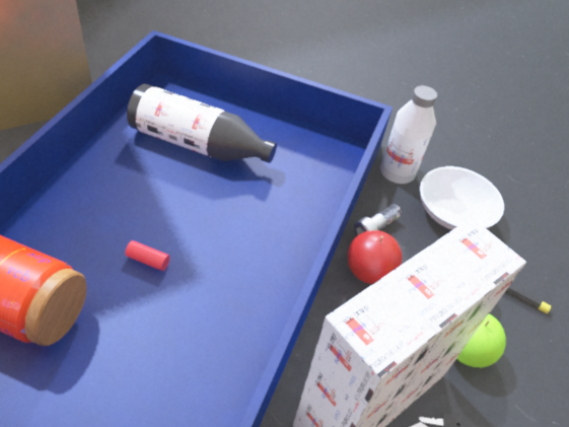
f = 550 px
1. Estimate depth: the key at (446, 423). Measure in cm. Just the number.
57.5
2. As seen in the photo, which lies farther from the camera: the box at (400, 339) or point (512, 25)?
point (512, 25)
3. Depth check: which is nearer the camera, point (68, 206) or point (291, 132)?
point (68, 206)
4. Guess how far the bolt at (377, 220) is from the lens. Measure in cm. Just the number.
72.0
